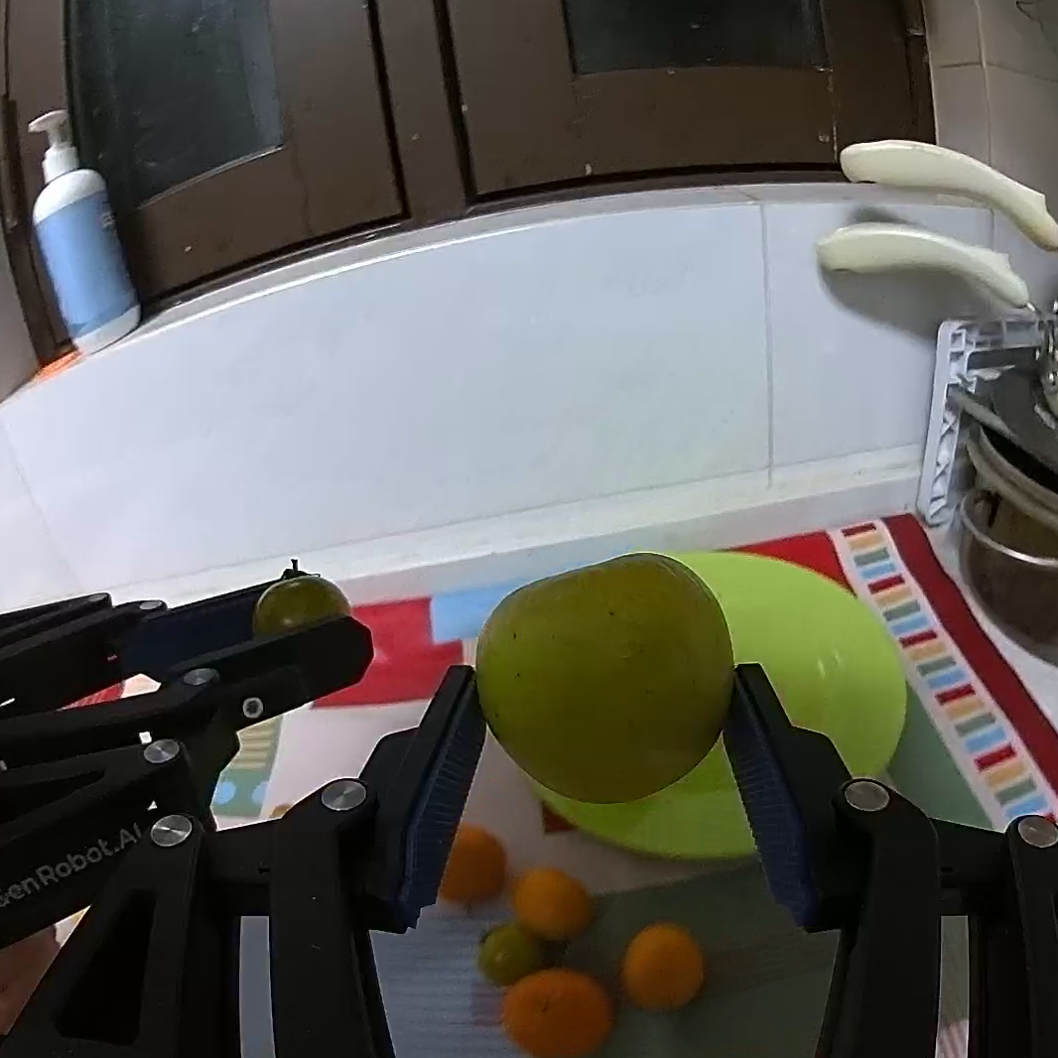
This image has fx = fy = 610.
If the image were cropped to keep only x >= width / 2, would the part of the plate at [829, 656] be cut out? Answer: no
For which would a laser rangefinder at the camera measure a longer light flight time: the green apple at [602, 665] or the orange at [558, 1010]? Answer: the orange
